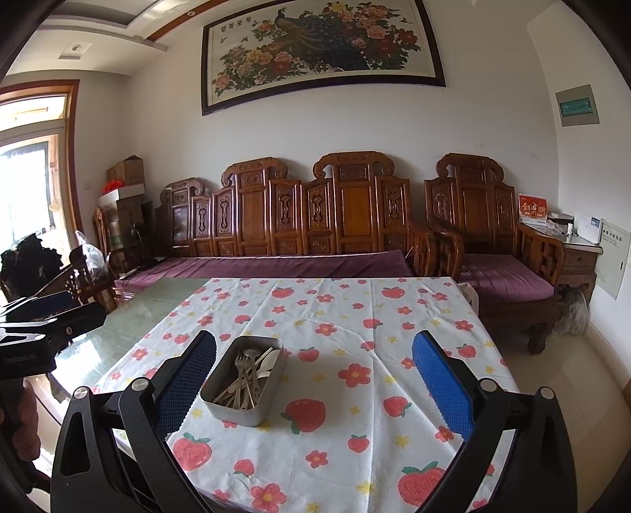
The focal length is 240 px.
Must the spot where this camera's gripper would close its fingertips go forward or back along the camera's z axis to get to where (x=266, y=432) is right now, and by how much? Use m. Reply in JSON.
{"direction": "forward", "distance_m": 0.219}

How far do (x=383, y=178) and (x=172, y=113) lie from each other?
186.9 centimetres

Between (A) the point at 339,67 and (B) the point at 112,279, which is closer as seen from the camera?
(A) the point at 339,67

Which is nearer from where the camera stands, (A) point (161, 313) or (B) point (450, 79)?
(A) point (161, 313)

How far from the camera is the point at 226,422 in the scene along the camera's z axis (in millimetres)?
366

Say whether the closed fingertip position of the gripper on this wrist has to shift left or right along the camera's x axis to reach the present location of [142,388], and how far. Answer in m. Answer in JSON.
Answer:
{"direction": "left", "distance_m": 0.061}

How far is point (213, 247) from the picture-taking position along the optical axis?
174.8 centimetres

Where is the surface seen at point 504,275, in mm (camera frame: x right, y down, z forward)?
(963, 45, 950)

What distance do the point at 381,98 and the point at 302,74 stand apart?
56.5 cm

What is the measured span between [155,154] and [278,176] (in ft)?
4.266

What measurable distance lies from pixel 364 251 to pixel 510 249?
105.2 cm

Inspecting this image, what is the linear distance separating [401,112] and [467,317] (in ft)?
4.423

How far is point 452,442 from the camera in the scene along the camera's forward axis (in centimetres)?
27.4

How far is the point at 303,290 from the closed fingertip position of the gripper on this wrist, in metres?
0.735

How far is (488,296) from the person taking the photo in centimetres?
85.1

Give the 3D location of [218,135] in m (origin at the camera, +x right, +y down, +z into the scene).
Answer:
(-0.736, -1.006, 1.573)

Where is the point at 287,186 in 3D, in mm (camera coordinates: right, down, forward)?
(-176, -531, 1562)

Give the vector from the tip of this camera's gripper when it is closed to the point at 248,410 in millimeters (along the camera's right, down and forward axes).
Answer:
(-110, 203, 212)

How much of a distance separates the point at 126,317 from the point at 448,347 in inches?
43.24

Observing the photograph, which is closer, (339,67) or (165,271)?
(339,67)

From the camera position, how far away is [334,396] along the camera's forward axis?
0.421 meters

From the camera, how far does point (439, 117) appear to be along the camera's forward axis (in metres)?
1.227

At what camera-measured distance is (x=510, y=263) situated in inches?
43.18

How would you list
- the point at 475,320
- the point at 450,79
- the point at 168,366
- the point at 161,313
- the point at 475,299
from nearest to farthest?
the point at 168,366
the point at 475,320
the point at 161,313
the point at 475,299
the point at 450,79

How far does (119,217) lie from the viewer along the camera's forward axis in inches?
60.89

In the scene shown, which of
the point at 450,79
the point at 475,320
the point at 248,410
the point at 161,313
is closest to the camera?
the point at 248,410

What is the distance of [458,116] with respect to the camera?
1187mm
